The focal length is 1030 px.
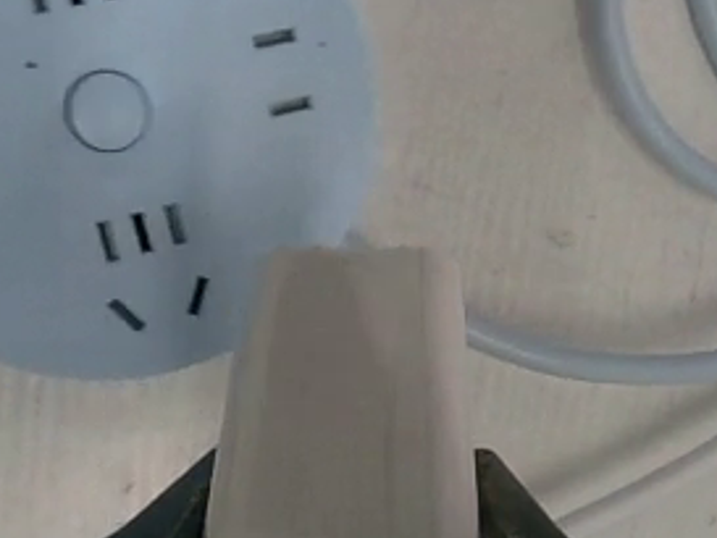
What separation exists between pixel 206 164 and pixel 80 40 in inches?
1.20

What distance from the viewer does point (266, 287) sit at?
130 millimetres

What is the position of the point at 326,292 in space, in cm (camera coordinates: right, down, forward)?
(-0.4, 0.3, 12.9)

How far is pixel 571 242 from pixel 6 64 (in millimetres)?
133

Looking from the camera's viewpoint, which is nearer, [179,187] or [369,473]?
[369,473]

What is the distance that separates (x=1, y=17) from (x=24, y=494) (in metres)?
0.100

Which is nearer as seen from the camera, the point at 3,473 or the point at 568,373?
the point at 3,473

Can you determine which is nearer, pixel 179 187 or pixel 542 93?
pixel 179 187

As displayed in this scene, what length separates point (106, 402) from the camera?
223 mm

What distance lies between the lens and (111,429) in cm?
22.4

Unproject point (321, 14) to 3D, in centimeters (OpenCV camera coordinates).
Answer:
(-0.7, -4.7, 19.8)

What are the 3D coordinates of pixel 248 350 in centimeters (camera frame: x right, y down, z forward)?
(-1.3, 1.0, 12.3)

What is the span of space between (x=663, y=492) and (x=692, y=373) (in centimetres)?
3.6

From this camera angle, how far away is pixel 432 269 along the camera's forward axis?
131 mm

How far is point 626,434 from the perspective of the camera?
0.260 m

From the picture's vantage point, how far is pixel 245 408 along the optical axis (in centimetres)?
11.5

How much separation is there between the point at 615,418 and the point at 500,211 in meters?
0.063

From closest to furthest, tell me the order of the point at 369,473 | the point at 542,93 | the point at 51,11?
the point at 369,473 < the point at 51,11 < the point at 542,93

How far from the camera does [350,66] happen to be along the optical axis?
0.201 meters

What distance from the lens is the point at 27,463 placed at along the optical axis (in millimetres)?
220

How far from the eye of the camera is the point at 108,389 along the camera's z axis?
8.78 inches

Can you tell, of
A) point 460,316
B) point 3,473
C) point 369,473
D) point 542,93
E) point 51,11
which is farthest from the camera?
point 542,93
